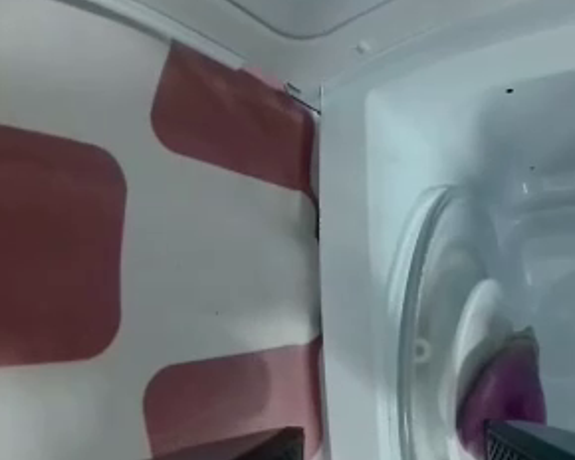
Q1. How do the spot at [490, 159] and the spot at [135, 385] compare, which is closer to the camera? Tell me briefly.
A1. The spot at [135, 385] is nearer.

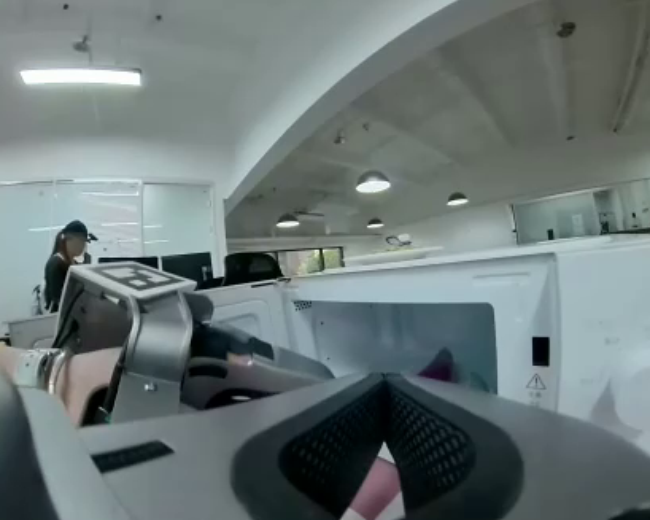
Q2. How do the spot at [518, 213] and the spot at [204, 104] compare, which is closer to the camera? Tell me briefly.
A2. The spot at [204, 104] is nearer.

